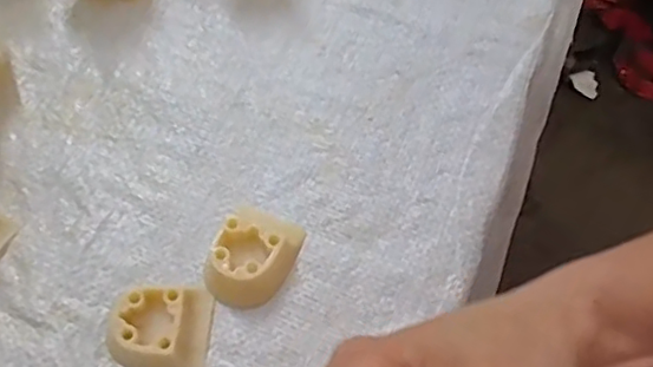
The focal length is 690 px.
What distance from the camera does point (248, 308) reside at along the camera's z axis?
0.315 meters

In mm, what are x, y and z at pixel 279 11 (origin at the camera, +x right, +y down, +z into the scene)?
(-27, -98, 394)

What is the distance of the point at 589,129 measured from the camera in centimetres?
115.1

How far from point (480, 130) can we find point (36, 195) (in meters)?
0.227

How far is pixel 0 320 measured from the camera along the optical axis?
12.58 inches

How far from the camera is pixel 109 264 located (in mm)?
329

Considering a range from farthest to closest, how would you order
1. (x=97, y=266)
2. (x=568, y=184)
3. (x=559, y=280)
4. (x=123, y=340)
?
(x=568, y=184) → (x=97, y=266) → (x=123, y=340) → (x=559, y=280)

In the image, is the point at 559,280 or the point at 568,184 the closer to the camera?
the point at 559,280

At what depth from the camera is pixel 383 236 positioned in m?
0.330

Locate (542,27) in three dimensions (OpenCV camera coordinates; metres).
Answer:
(0.121, -0.088, 0.385)

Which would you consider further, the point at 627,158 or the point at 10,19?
the point at 627,158

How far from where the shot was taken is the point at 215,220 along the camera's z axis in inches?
13.38

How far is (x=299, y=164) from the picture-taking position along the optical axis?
0.351 meters

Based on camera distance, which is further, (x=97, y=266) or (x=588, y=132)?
(x=588, y=132)

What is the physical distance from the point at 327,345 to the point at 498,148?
132mm

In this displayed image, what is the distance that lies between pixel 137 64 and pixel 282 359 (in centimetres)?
18.2

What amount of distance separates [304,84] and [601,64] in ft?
3.185

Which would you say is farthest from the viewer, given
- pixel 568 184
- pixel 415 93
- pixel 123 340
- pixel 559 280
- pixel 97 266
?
pixel 568 184

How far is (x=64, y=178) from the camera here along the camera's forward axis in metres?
0.351

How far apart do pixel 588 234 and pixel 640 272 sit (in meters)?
0.882

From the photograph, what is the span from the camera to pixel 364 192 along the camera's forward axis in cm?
34.1

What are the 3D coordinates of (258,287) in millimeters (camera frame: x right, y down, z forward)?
(-31, 47, 311)

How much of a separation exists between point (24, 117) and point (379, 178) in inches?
7.51
